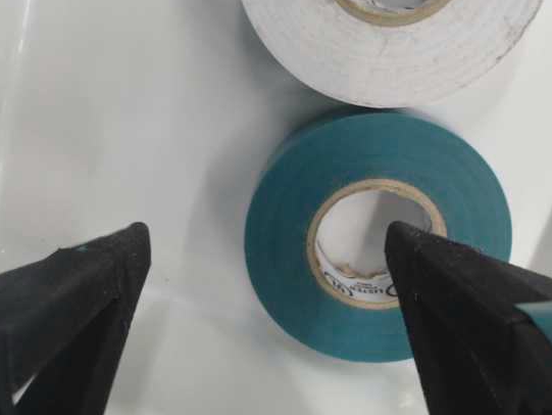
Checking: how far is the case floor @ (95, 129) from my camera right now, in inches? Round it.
7 inches

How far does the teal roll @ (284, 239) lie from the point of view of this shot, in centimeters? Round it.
17 centimeters

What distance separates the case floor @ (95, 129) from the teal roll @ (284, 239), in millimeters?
64 millimeters

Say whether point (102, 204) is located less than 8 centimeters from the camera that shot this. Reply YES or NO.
NO

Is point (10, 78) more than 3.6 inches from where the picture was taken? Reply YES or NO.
YES

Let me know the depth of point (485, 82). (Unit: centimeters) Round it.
18 centimeters

